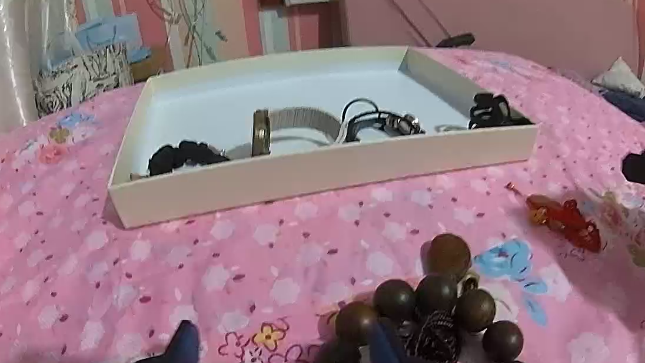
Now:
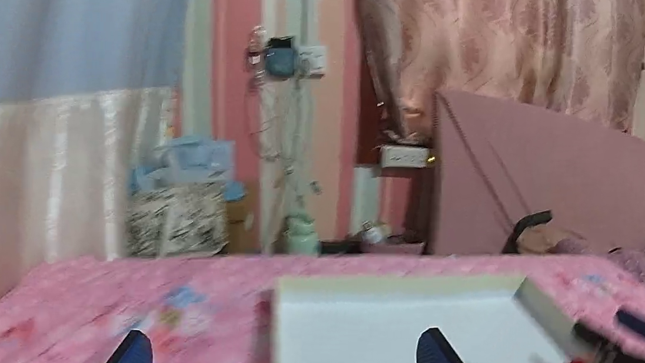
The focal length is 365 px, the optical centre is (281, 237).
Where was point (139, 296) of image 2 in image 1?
[39, 133]
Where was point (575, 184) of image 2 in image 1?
[497, 11]
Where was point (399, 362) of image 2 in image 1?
hidden
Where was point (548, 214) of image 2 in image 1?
[469, 36]
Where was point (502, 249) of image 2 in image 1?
hidden
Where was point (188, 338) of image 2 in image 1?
[74, 144]
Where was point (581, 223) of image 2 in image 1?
[510, 48]
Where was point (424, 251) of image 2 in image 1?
hidden
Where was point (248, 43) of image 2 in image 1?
out of view
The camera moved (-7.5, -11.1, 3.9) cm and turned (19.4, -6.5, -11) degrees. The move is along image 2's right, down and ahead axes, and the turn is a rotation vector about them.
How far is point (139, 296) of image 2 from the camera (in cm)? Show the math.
In image 1: (39, 133)
Lens distortion: too large to triangulate
Depth ≈ 39.1 cm
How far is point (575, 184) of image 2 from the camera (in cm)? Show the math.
In image 1: (497, 11)
Lens distortion: too large to triangulate
Depth ≈ 102.1 cm
